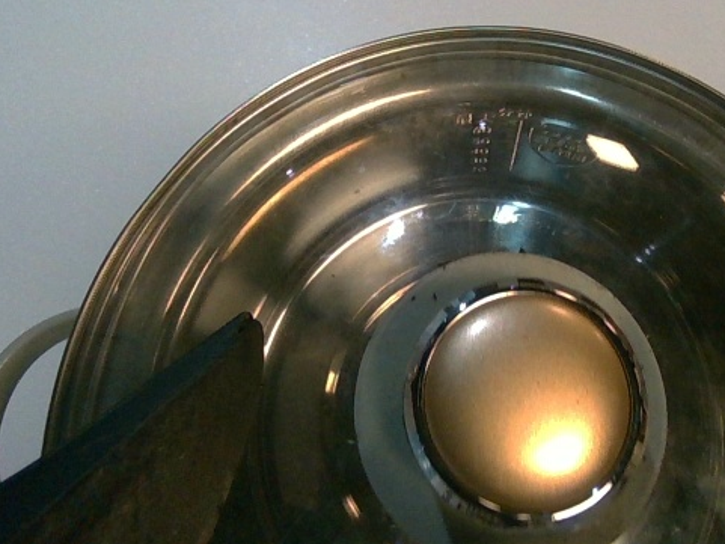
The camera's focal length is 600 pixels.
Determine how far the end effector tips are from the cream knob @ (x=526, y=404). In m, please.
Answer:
0.015 meters
